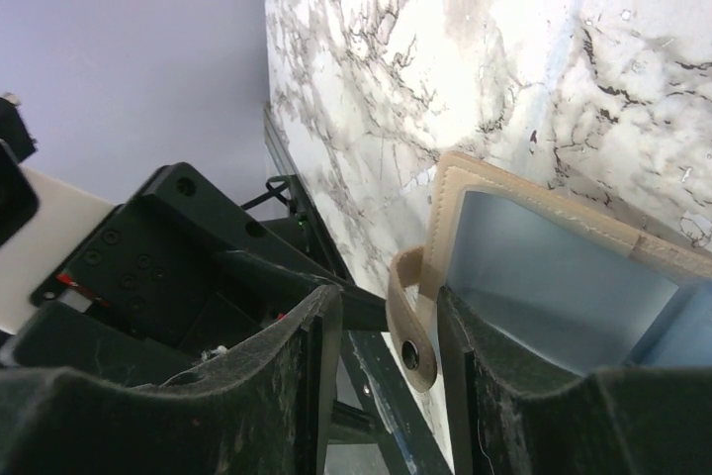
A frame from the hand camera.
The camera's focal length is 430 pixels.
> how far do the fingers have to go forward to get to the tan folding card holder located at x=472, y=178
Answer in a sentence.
Along the gripper's pointing direction, the tan folding card holder located at x=472, y=178 lies ahead of the fingertips by 1.1 centimeters.
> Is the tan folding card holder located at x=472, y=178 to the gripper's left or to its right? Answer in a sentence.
The lateral correction needed for the tan folding card holder located at x=472, y=178 is to the right.
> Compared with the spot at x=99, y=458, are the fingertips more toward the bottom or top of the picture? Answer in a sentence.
The fingertips are closer to the top edge than the spot at x=99, y=458.
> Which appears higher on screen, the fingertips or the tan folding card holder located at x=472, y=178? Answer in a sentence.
The tan folding card holder located at x=472, y=178 is higher in the picture.
